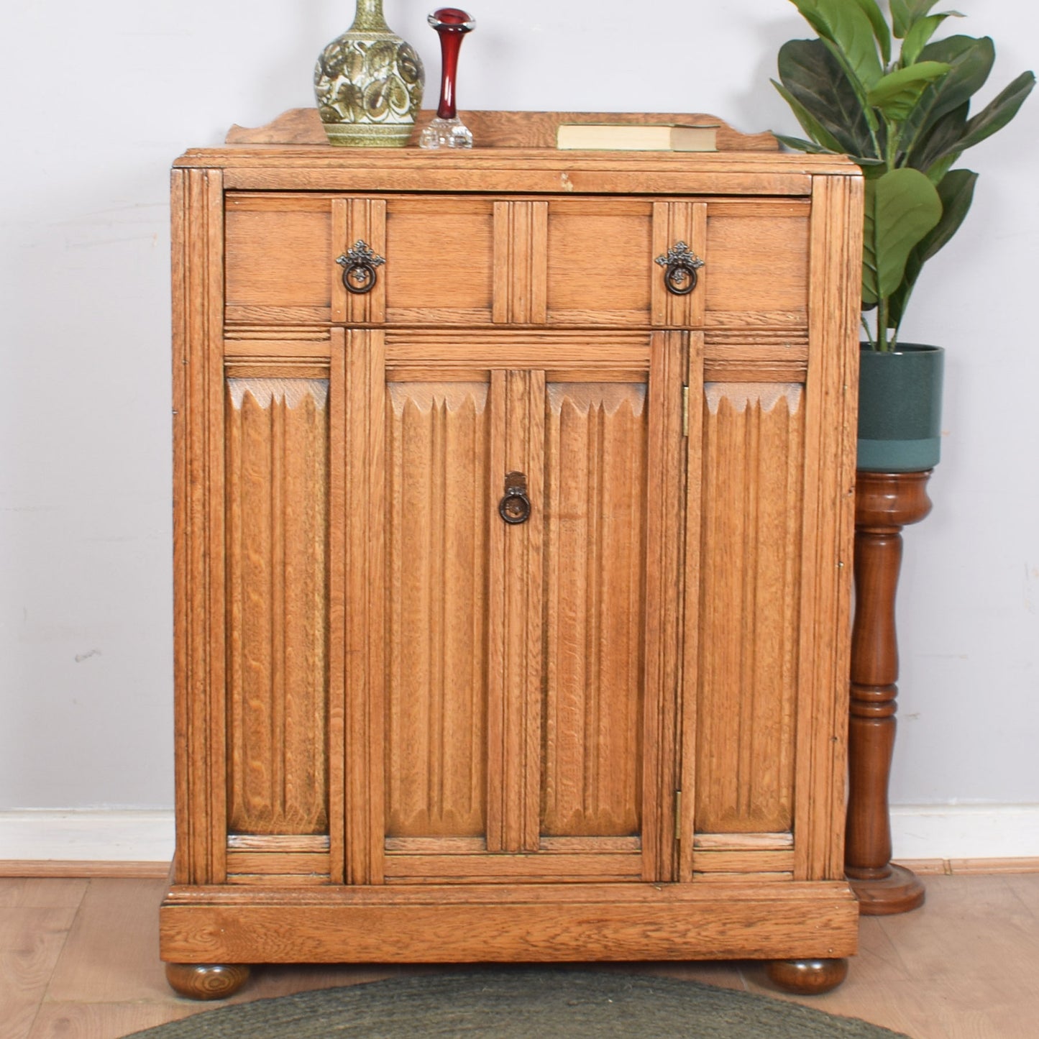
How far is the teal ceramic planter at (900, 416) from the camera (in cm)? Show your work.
Opposite edges: (902, 342), (897, 473)
True span ≈ 20.0 cm
Span in the image = √((902 − 897)² + (473 − 342)²) = 131 px
Focal length ≈ 1450 px
Distance from the camera = focal length × true span / span in the image = 1450 × 20.0 / 131 = 221.4 cm
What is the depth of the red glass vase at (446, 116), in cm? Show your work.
Opposite edges: (448, 7), (445, 148)
True span ≈ 21.0 cm
Span in the image = √((448 − 445)² + (148 − 7)²) = 141 px
Distance from the camera = focal length × true span / span in the image = 1450 × 21.0 / 141 = 216.0 cm
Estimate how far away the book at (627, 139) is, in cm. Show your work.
Opposite edges: (556, 136), (716, 138)
True span ≈ 21.7 cm
Span in the image = √((716 − 556)² + (138 − 136)²) = 160 px
Distance from the camera = focal length × true span / span in the image = 1450 × 21.7 / 160 = 196.7 cm
